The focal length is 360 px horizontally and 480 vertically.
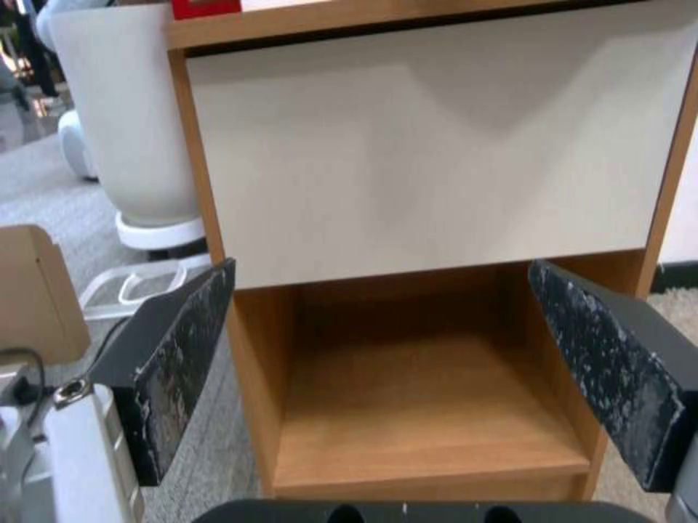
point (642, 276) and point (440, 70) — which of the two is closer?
point (440, 70)

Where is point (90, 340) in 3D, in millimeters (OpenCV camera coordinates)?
(-556, 126, 760)

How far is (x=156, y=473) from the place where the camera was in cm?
7.8

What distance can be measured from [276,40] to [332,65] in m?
0.040

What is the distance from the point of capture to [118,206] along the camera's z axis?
928 millimetres

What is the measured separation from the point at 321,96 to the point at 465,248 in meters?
0.148

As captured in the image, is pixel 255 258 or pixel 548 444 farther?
pixel 548 444

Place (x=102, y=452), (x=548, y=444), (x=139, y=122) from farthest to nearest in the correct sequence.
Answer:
(x=139, y=122)
(x=548, y=444)
(x=102, y=452)

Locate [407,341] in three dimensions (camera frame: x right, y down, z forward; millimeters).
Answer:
(93, 95, 569)

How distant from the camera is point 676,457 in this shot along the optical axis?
0.072m

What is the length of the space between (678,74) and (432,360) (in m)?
0.373

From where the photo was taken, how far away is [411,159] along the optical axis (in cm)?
26.8

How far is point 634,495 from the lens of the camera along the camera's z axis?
444 millimetres

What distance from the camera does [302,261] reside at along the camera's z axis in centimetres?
30.2

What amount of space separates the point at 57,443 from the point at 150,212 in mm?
977

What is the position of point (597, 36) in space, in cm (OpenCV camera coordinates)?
(16.6, -11.4, 23.6)

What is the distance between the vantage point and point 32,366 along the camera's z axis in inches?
26.61

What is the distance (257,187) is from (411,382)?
1.089 ft

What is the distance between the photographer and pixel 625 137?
0.262 metres

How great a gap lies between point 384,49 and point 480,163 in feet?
0.314

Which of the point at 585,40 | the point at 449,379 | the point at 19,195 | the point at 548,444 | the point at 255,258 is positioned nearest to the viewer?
the point at 585,40

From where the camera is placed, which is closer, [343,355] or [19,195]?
[343,355]

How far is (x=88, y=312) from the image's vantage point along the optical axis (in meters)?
0.834
